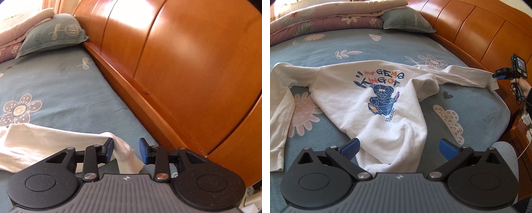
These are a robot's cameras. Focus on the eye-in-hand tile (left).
the spot at pixel <72, 197> z-depth	0.04 metres
more remote of the wooden headboard at <188, 74> and the spot at pixel <53, 46>	The spot at pixel <53, 46>
distance between the wooden headboard at <188, 74> and the spot at pixel <146, 101>	0.10 metres
depth to the spot at pixel <42, 55>	0.51 metres
